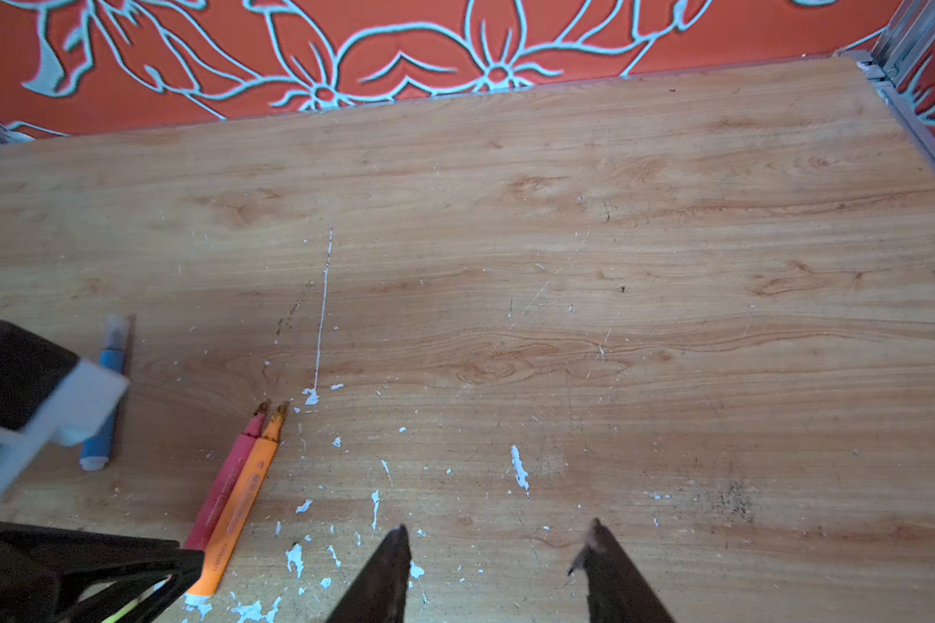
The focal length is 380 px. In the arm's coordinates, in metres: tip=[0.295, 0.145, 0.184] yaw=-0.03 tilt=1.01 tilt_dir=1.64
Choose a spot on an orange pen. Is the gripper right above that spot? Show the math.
Orange pen: at (239, 503)
Spot straight below the gripper: (534, 559)
Gap right in the picture ≈ -0.202 m
Gap up in the picture ≈ 0.034 m
Picture right, in the arm's axes = (cos(yaw), sin(yaw)) = (cos(-0.03), sin(-0.03)) = (1.000, -0.030)
Picture up, in the arm's axes = (-sin(yaw), cos(yaw)) = (0.030, 1.000)
Move = gap right · picture right + gap up · picture up = -0.202 · (1.000, -0.030) + 0.034 · (0.030, 1.000) = (-0.201, 0.040) m
Goal = tip + move = (0.295, 0.145) + (-0.201, 0.040) = (0.094, 0.185) m
Distance to move = √((-0.201)² + 0.040²) = 0.205 m
Lined up (within 0.02 m)? 0.205 ≥ 0.02, so no
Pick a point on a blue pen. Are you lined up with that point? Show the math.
Blue pen: at (88, 463)
Spot straight below the gripper: (534, 559)
Gap right in the picture ≈ -0.337 m
Gap up in the picture ≈ 0.063 m
Picture right, in the arm's axes = (cos(yaw), sin(yaw)) = (cos(-0.03), sin(-0.03)) = (1.000, -0.030)
Picture up, in the arm's axes = (-sin(yaw), cos(yaw)) = (0.030, 1.000)
Move = gap right · picture right + gap up · picture up = -0.337 · (1.000, -0.030) + 0.063 · (0.030, 1.000) = (-0.335, 0.073) m
Goal = tip + move = (0.295, 0.145) + (-0.335, 0.073) = (-0.040, 0.218) m
Distance to move = √((-0.335)² + 0.073²) = 0.343 m
Lined up (within 0.02 m)? 0.343 ≥ 0.02, so no
